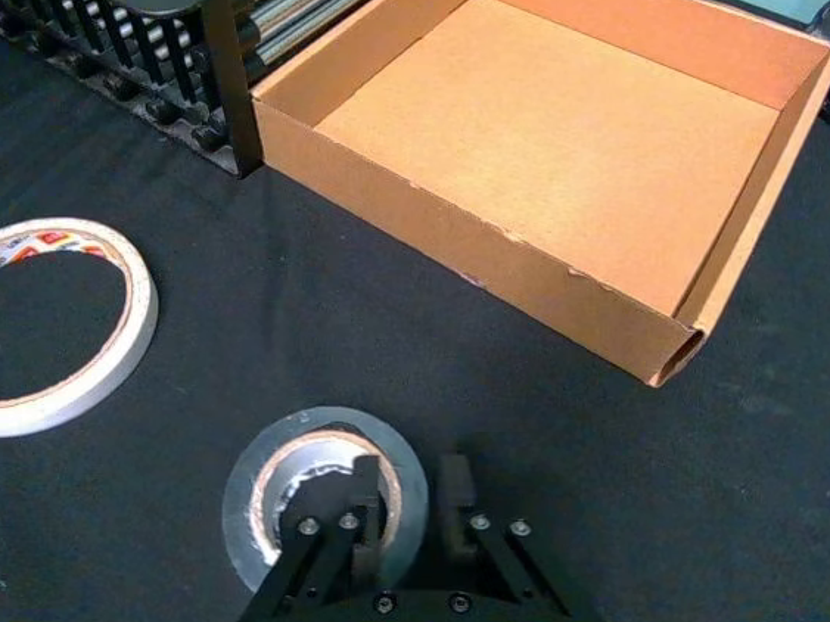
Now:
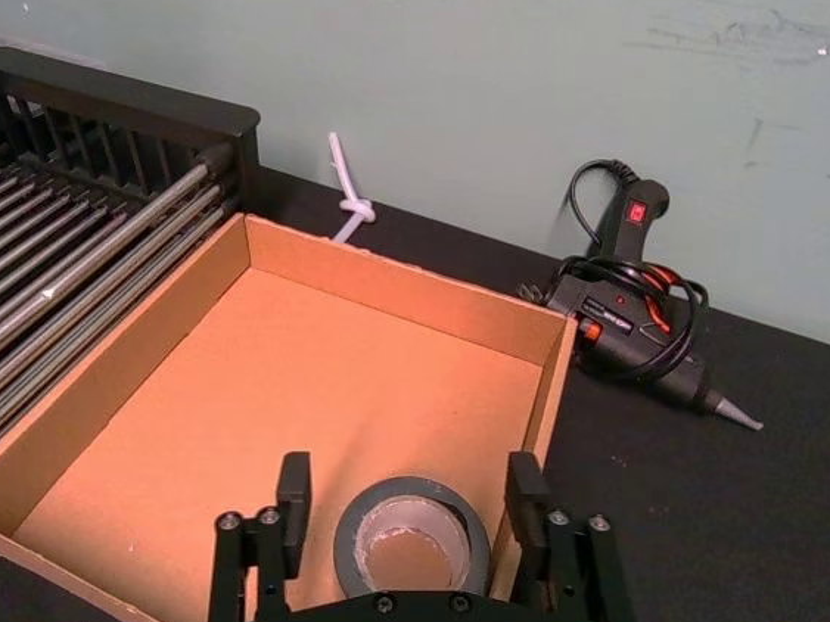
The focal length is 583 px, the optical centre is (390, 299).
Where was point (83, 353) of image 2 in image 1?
[348, 13]
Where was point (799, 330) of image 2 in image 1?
out of view
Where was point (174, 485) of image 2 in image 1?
[416, 145]
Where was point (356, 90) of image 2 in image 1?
out of view
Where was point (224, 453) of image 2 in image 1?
[460, 130]
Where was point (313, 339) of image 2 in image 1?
[542, 58]
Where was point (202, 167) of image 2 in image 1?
out of view
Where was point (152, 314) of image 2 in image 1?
out of view
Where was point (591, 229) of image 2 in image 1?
out of view
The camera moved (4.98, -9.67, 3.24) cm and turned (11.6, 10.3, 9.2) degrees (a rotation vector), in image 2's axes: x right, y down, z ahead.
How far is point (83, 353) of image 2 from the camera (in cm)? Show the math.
In image 1: (348, 13)
Lens distortion: small
Without the rotation = (348, 13) rotated by (-11.6, -10.3, -9.2) degrees = (212, 158)
Shift in y = 158 - 353 = -195 px
Pixels from centre = 158 - 299 = -141 px
Depth = (focal length * move down - pixels from centre * move ahead) / shift = (583 * (-9.67) - (-141) * 3.24) / (-195) = (-5637.61 - (-456.84)) / (-195) = -5180.77 / (-195) = 26.6 cm
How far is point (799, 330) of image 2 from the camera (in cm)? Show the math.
In image 1: out of view, so can't triangulate
Depth by eye ≈ 35.7 cm
